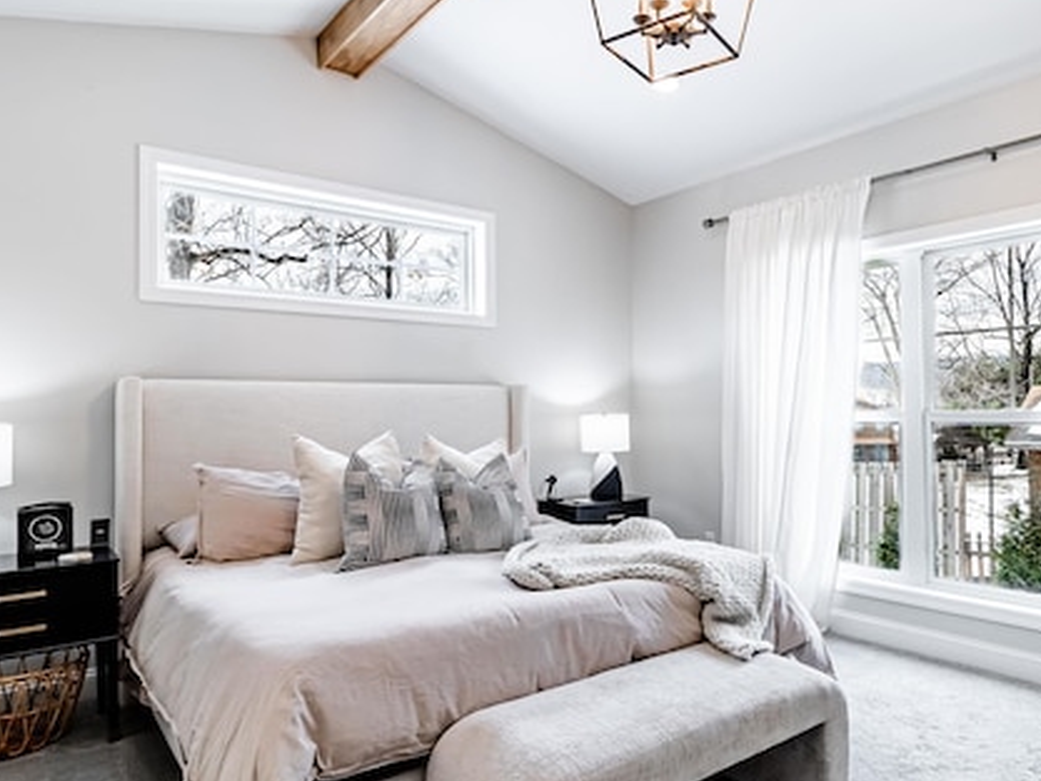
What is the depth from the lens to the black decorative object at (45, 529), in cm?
274.6
